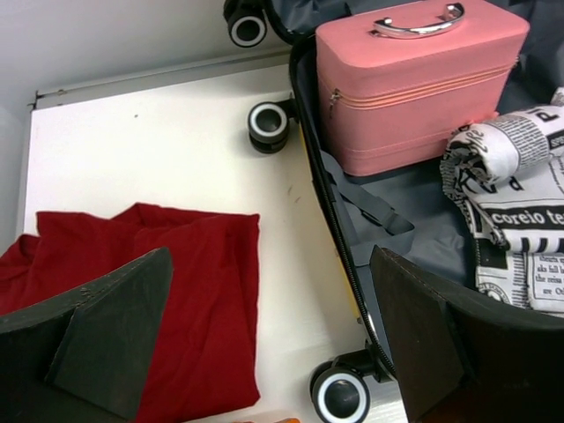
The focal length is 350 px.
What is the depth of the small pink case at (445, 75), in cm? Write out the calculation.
Physical size ≈ 20.4 cm
Edge pixels: (320, 104), (515, 60)
Size in the image = √((515 − 320)² + (104 − 60)²) = 200 px
Distance = focal length × physical size / size in the image = 350 × 20.4 / 200 = 35.7 cm
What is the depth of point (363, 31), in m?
0.354
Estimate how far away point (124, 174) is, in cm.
47.1
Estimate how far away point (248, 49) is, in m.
0.554
